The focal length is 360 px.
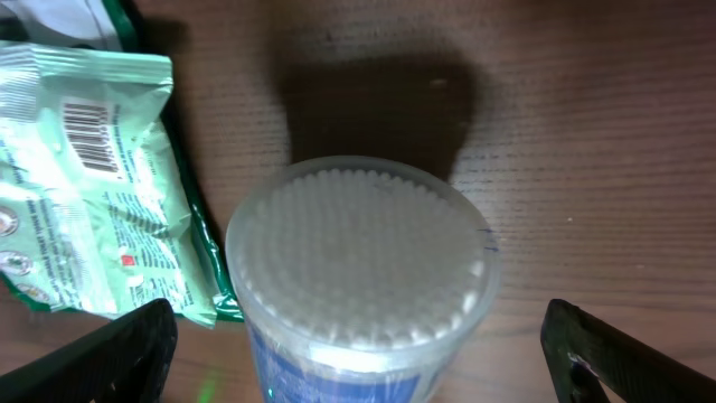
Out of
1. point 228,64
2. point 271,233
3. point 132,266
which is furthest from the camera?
point 132,266

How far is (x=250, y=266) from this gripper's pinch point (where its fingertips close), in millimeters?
32

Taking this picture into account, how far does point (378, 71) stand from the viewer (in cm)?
12.1

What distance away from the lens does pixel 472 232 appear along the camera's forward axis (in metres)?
0.113

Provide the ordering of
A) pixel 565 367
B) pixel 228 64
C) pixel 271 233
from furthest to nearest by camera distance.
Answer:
pixel 228 64
pixel 271 233
pixel 565 367

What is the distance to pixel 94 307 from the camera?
16.1 cm

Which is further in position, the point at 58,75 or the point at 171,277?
the point at 171,277

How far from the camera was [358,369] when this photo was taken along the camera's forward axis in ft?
0.295

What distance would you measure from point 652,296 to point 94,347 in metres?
0.209

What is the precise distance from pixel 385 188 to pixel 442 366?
58 millimetres

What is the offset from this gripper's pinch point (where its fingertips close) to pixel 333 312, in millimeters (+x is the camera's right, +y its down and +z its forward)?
(-5, -7, -6)

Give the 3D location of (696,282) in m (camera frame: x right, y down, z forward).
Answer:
(0.147, 0.036, 0.155)

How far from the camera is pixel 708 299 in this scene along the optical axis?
160 millimetres

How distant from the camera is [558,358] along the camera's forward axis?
87 mm

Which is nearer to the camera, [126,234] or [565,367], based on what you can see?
[565,367]

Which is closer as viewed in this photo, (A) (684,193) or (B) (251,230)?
(B) (251,230)

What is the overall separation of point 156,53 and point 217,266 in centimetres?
10.1

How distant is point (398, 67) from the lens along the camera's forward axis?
120mm

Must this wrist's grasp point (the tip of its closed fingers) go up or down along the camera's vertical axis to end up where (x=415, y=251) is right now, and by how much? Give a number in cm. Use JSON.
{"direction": "up", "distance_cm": 2.0}

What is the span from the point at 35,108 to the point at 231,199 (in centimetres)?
7.4

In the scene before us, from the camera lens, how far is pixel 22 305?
24.6 cm

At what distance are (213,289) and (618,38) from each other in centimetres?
19.1

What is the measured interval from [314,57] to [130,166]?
2.91 inches

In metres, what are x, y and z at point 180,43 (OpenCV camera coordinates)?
(-0.060, -0.054, 0.125)

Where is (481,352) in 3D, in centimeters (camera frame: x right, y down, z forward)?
(7.2, 8.7, 20.5)

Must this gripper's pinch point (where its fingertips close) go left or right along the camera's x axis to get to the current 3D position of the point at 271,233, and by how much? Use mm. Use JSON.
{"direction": "left", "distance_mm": 24}

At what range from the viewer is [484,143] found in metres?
0.131
